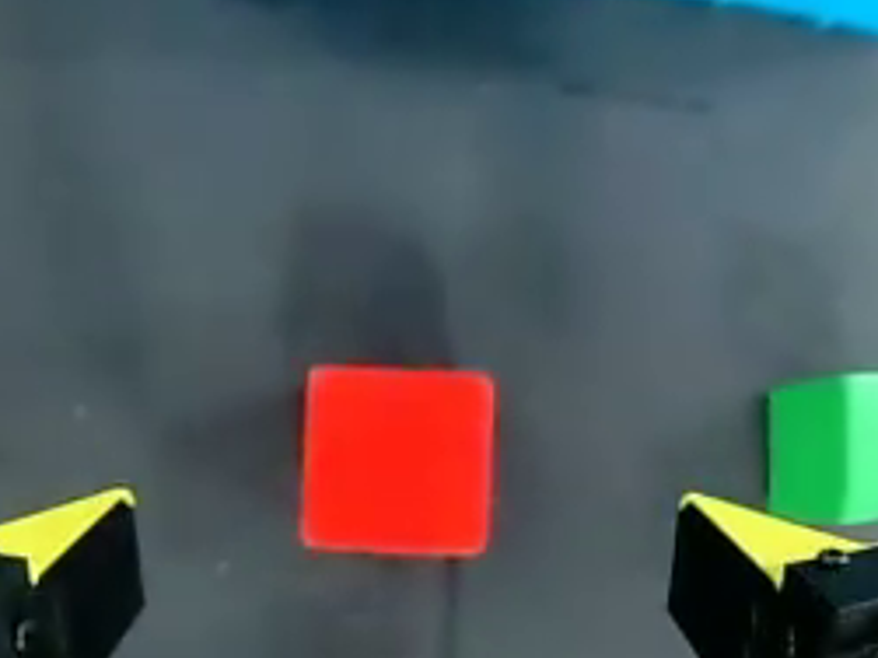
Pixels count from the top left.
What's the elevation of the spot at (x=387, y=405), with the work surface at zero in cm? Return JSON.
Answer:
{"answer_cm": 2.8}
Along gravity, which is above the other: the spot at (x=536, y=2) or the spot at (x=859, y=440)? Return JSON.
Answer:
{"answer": "spot at (x=859, y=440)"}
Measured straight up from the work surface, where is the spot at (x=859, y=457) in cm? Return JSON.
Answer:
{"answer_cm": 2.8}
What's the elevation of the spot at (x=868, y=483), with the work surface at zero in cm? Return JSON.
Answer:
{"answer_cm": 2.8}
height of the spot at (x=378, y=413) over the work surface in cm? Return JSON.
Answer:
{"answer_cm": 2.8}
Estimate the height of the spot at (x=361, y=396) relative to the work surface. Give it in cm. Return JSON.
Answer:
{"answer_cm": 2.8}
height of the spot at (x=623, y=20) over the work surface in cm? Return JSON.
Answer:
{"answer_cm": 0.0}
